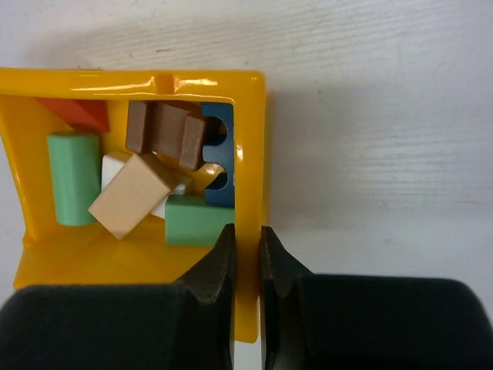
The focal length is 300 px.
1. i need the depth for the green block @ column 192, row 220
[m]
0.186 meters
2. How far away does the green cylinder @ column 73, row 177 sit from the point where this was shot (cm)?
18.7 centimeters
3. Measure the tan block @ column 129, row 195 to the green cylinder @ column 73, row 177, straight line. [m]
0.037 meters
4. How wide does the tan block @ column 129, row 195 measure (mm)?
29 millimeters
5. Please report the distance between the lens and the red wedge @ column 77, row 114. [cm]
18.1 centimeters
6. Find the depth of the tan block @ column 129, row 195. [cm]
18.8 centimeters
